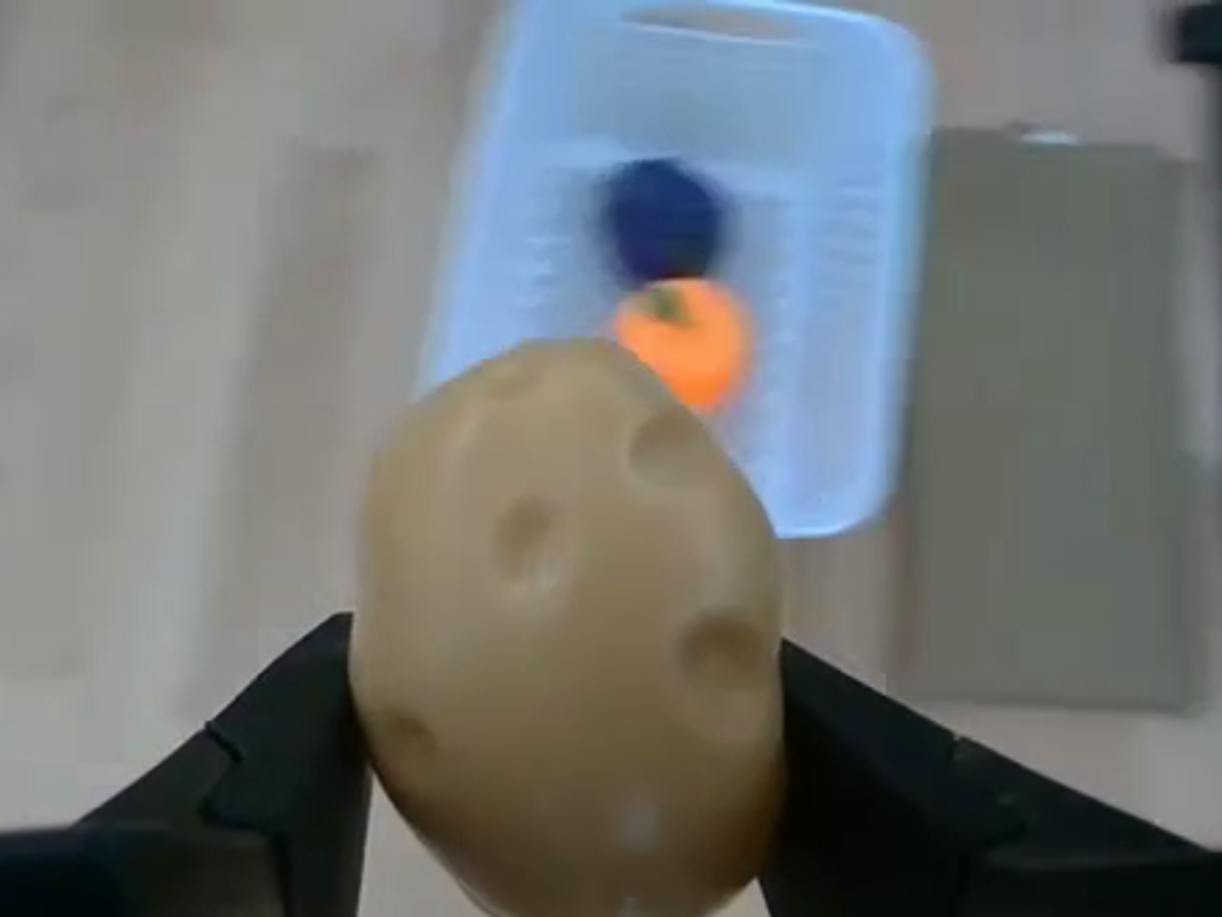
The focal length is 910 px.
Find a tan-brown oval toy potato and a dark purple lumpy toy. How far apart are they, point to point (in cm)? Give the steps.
Tan-brown oval toy potato: at (567, 640), depth ≈ 7.7 cm
Dark purple lumpy toy: at (660, 208), depth ≈ 35.6 cm
Difference in the image plane ≈ 14.4 cm
Depth difference = 35.6 − 7.7 = 27.9 cm
Total distance = √(difference in the image plane² + depth difference²) = √(14.4² + 27.9²) = 31.4 cm
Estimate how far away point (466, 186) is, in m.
0.413
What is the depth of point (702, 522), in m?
0.080
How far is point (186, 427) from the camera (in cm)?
39.2
